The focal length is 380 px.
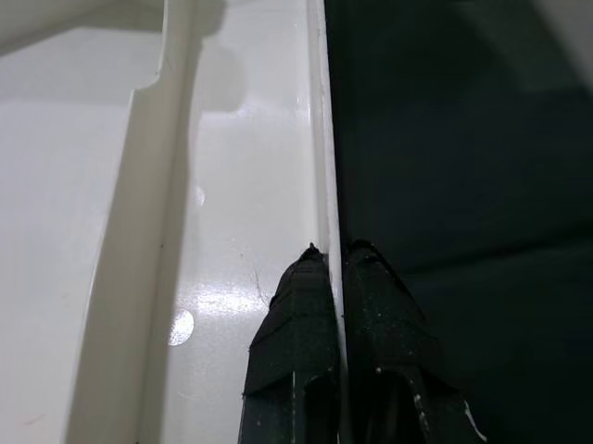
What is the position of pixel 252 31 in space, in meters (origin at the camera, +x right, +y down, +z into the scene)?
(-0.019, -0.083, 0.165)

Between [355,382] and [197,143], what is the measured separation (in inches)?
4.08

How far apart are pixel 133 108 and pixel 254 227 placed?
5.4cm

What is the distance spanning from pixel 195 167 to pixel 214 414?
0.081 meters

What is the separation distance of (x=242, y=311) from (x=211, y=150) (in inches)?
2.45

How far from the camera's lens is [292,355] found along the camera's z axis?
6.1 cm

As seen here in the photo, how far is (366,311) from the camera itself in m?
0.069

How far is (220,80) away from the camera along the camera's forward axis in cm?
15.4

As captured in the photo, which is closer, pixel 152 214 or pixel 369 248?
pixel 369 248

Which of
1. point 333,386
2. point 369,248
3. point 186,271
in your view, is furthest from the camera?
point 186,271

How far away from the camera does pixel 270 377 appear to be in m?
0.061

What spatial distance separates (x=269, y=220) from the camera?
0.124m

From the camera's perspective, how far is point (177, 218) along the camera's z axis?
0.416ft

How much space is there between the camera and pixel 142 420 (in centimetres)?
10.2

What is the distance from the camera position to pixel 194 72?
15.6 centimetres

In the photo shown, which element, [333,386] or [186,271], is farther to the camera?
[186,271]

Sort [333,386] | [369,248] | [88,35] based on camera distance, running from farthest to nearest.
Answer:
[88,35], [369,248], [333,386]

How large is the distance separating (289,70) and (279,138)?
0.034m

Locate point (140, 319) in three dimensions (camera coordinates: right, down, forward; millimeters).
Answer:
(-45, 29, 108)

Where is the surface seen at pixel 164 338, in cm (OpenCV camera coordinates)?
(-3.8, 3.5, 10.9)

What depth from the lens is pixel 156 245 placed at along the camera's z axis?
0.394ft

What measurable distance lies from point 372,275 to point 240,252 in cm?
5.4

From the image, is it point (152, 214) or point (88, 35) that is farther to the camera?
point (88, 35)
